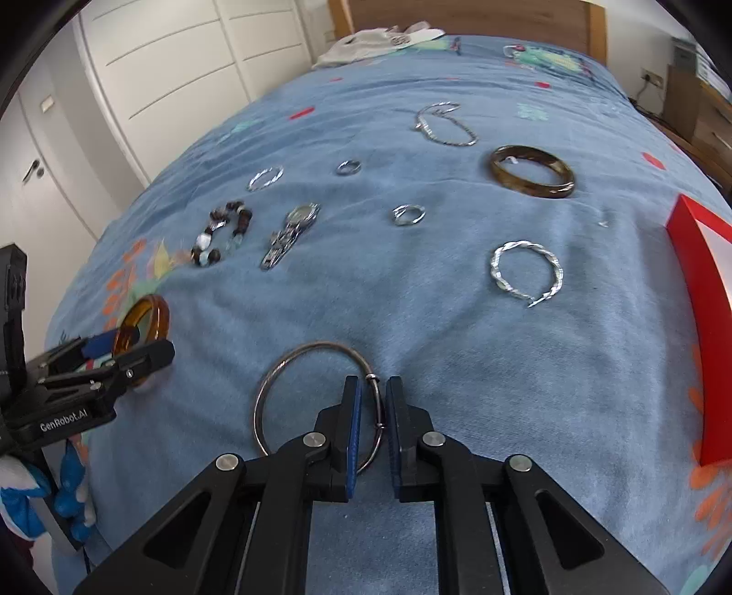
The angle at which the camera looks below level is 52 degrees.
